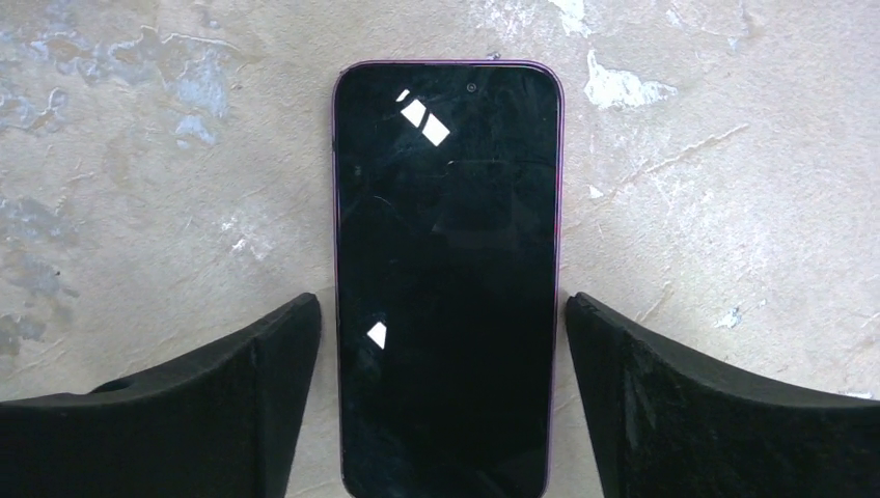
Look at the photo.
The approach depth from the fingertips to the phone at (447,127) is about 1.4 inches.
